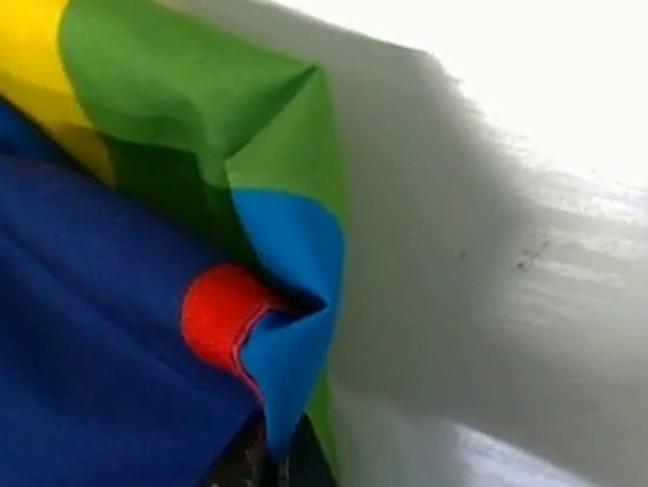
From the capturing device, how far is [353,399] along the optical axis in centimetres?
16.1

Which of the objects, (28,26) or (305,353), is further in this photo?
(28,26)

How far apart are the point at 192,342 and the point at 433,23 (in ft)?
0.202

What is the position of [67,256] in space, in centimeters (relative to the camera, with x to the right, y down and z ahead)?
(-4.5, 0.2, 15.6)

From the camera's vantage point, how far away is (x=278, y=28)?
0.498 ft

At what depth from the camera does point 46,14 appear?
0.152 m

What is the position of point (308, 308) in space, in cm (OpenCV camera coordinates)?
(-0.2, 1.0, 13.5)

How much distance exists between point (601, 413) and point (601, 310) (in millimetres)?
16

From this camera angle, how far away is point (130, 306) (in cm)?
15.0

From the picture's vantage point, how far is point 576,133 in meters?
0.129

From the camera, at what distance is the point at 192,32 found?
144 millimetres

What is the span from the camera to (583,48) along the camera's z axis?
0.126 metres

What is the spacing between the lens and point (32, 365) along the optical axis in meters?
0.164

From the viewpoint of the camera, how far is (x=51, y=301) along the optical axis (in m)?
0.162

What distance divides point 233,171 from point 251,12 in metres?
0.034

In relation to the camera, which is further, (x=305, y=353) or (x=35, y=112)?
(x=35, y=112)

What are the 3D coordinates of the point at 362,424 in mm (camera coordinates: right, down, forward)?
(7, 33, 161)

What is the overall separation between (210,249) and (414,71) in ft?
0.143

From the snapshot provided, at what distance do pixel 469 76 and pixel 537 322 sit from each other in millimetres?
39

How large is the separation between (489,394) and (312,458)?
40 mm

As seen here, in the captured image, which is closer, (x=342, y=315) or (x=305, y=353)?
(x=305, y=353)
